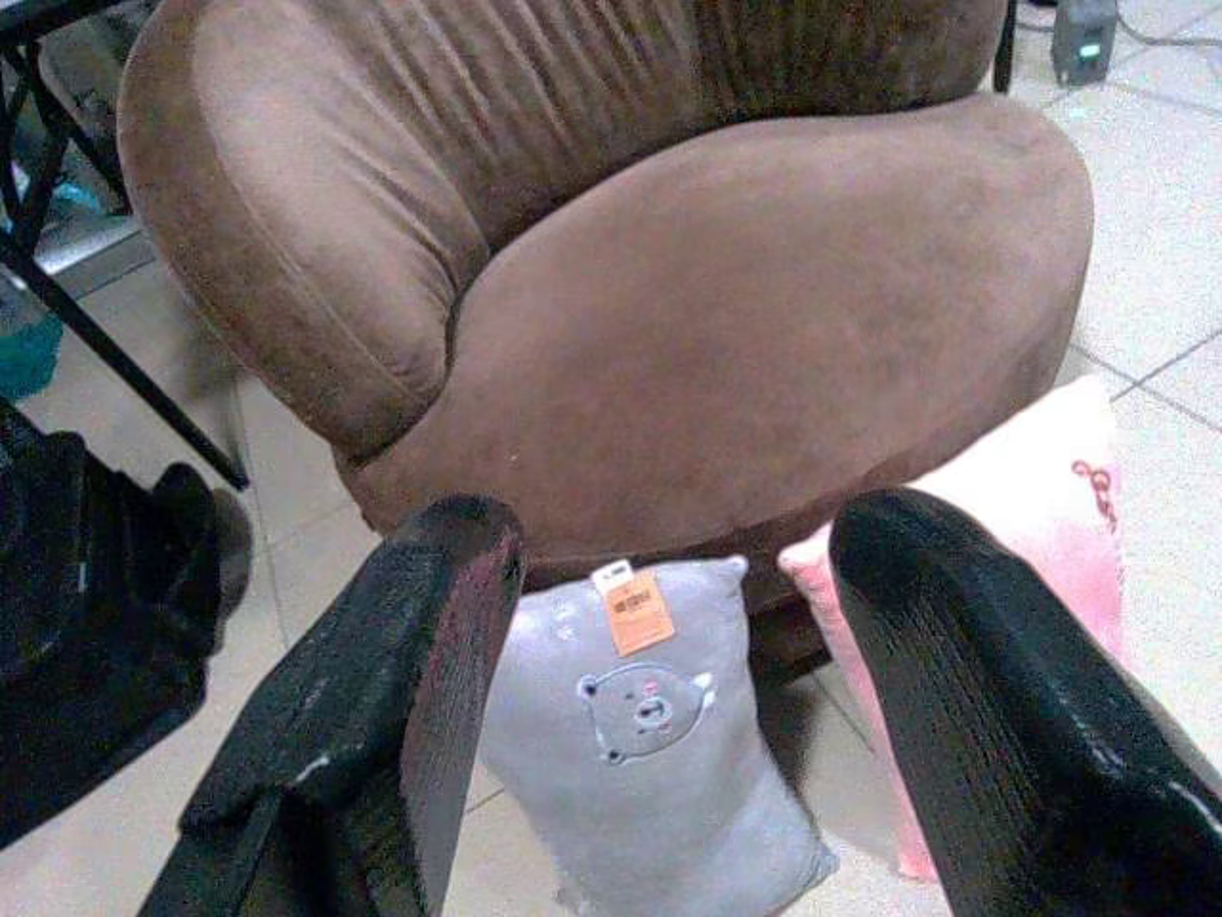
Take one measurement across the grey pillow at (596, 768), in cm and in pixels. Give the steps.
Real size ≈ 20.6 cm
Edges: (509, 794), (758, 720)
Size in the image = √((758 - 509)² + (794 - 720)²) = 260 px
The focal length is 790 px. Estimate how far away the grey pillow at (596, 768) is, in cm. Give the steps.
Depth = focal length × real size / size in the image = 790 × 20.6 / 260 = 62.6 cm
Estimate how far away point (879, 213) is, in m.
0.709
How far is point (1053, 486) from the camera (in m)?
0.571
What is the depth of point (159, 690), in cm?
103.8
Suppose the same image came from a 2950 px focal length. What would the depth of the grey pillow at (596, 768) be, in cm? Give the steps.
Depth = focal length × real size / size in the image = 2950 × 20.6 / 260 = 233.7 cm
